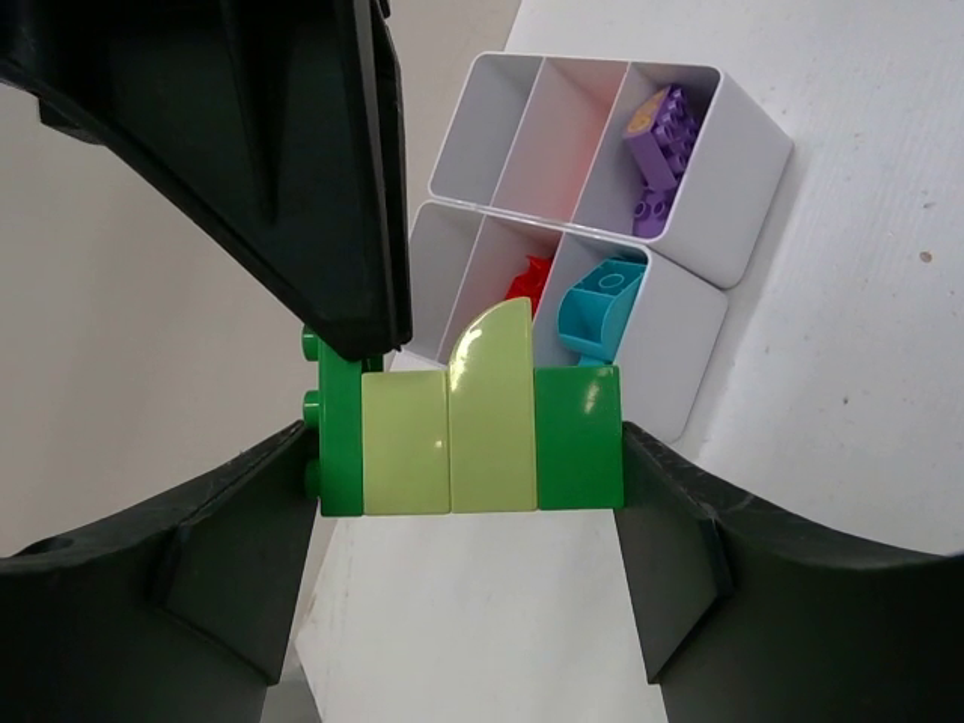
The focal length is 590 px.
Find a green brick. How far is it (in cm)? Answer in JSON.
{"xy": [580, 437], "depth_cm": 12.7}
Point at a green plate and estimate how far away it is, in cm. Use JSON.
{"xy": [338, 437], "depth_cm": 12.8}
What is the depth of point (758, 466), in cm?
29.1
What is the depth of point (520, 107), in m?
0.387
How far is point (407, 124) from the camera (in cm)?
60.8
